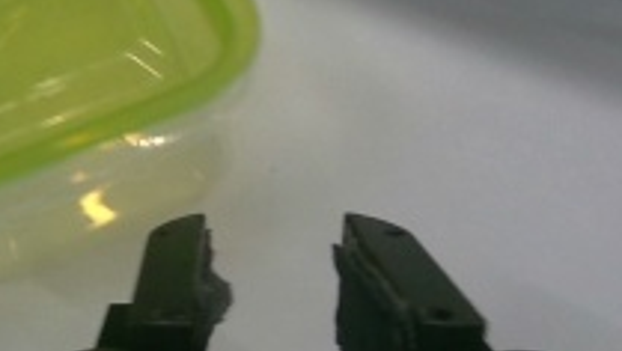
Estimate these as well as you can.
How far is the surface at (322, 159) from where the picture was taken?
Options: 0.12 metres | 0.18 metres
0.18 metres
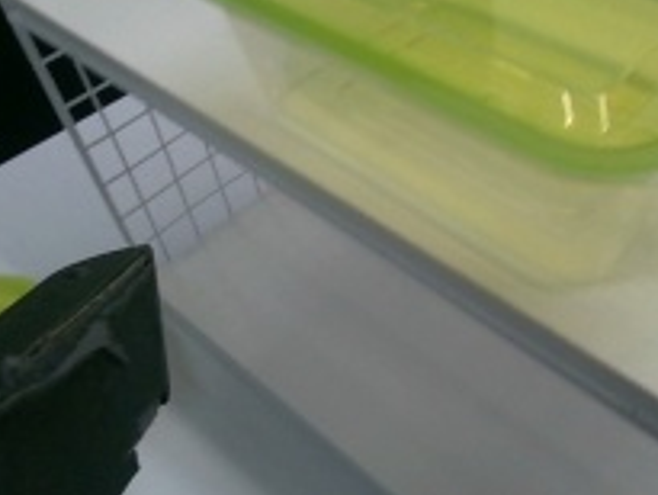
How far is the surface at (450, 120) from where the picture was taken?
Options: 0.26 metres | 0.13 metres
0.13 metres
